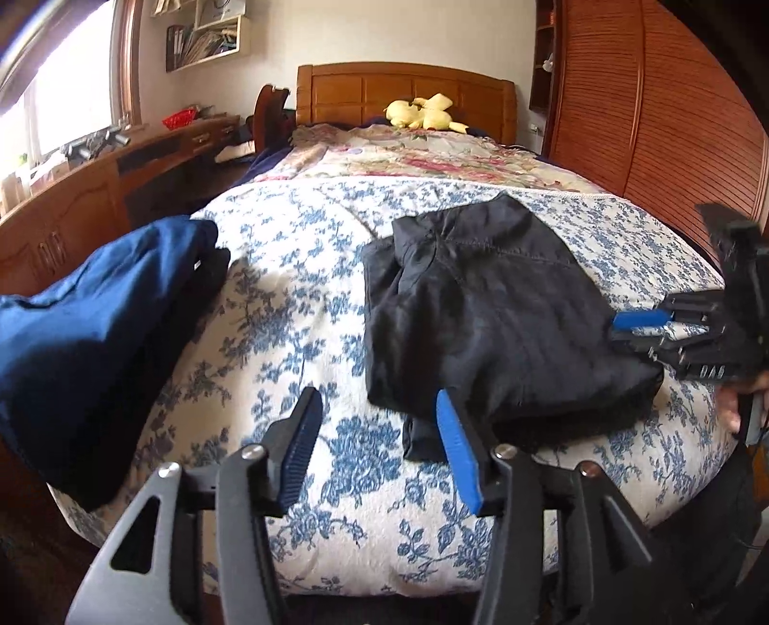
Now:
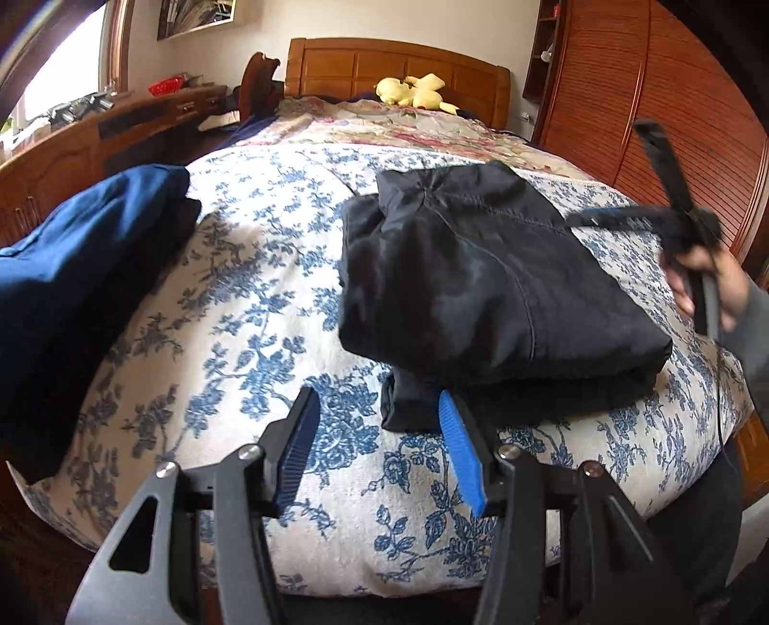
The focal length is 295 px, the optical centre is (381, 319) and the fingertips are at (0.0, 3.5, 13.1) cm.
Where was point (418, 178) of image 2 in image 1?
[431, 223]
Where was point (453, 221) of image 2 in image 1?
[462, 274]
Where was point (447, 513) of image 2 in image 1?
[455, 525]
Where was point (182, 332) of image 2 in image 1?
[228, 379]
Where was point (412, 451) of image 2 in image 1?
[427, 477]
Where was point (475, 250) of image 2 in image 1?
[478, 305]
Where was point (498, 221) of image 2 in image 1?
[504, 264]
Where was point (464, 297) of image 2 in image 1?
[466, 357]
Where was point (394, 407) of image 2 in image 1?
[413, 442]
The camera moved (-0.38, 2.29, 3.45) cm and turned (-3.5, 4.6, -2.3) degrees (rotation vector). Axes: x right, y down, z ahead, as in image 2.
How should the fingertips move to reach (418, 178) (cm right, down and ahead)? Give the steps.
Match in image 1: (431, 223)
Lens distortion: too large to triangulate
Depth by eye ≈ 29.4 cm
Right of the camera ≈ 4.1 cm
Down from the camera ≈ -15.4 cm
From the fingertips = (right, down, depth) − fingertips = (4.1, -15.4, 29.4) − (0.0, 3.5, 13.1) = (4.1, -18.9, 16.3) cm
Would closing now pinch that exact spot? no
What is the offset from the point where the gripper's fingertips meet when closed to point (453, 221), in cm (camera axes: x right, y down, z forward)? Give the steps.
Match in image 1: (462, 274)
Lens distortion: too large to triangulate
Depth by eye ≈ 21.3 cm
Right of the camera ≈ 5.6 cm
Down from the camera ≈ -7.5 cm
From the fingertips = (right, down, depth) − fingertips = (5.6, -7.5, 21.3) − (0.0, 3.5, 13.1) = (5.6, -11.0, 8.2) cm
Would closing now pinch that exact spot? no
